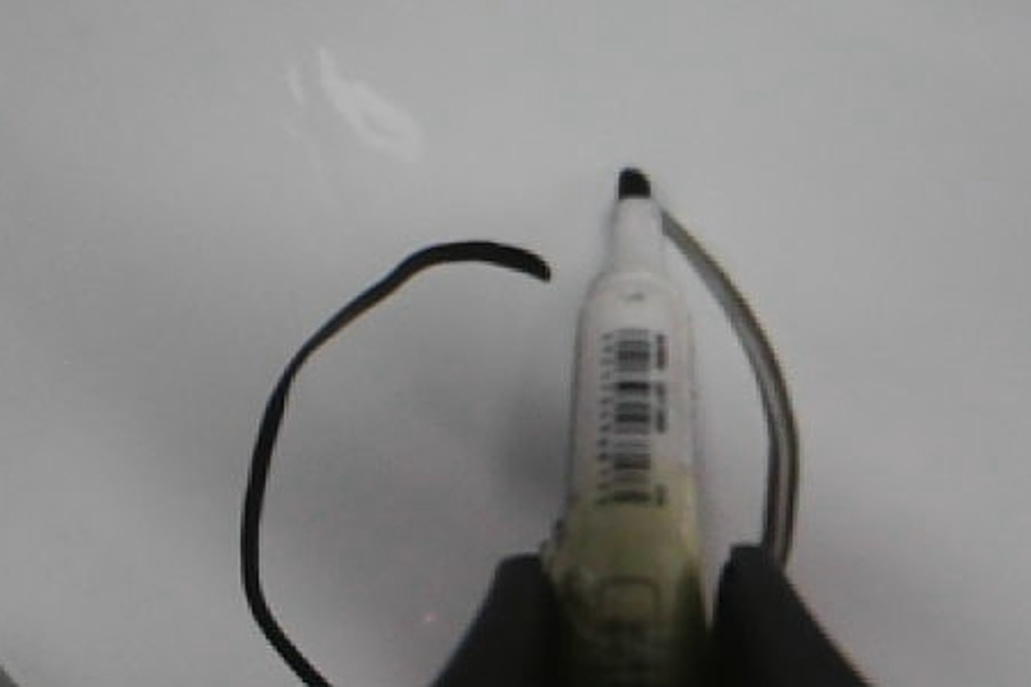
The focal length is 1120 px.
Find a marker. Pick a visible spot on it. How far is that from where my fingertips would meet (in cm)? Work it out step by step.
Where the fingertips would meet: at (648, 644), depth ≈ 11.7 cm
Marker: at (624, 564), depth ≈ 10.7 cm
Ahead = object depth − fingertip depth = 10.7 − 11.7 = -1.0 cm
Right of the fingertips ≈ -0.2 cm
Down from the fingertips ≈ -1.0 cm
Total distance = √(ahead² + right² + down²) = √((-1.0)² + (-0.2)² + (-1.0)²) = 1.4 cm
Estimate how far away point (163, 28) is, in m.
0.188
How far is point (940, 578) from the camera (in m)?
0.151
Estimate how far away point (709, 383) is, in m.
0.158
